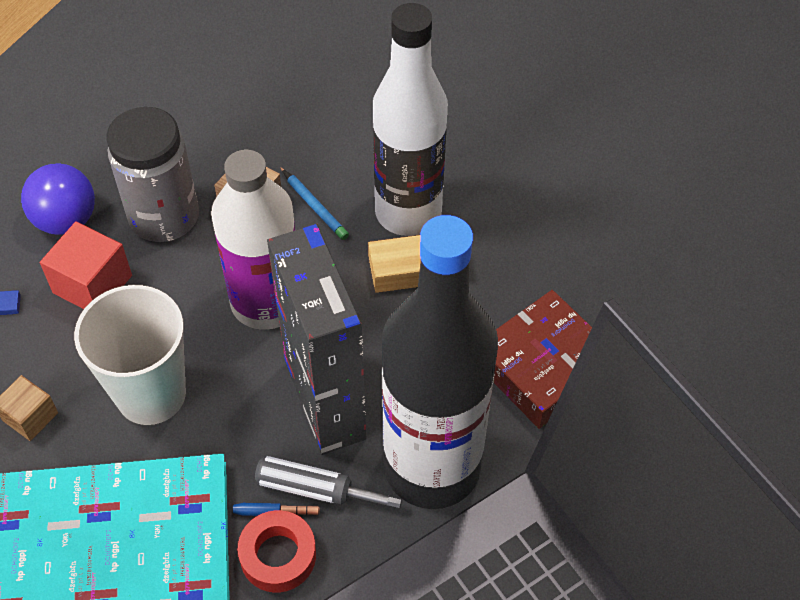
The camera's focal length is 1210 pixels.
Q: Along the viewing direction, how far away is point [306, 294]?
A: 32.3 inches
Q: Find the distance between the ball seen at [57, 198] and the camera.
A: 40.0 inches
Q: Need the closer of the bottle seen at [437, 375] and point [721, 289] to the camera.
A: the bottle seen at [437, 375]
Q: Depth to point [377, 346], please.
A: 39.5 inches
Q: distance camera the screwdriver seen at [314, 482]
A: 35.8 inches
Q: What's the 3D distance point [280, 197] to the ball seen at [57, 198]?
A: 8.8 inches
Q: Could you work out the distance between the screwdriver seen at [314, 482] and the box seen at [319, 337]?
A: 6.1 inches
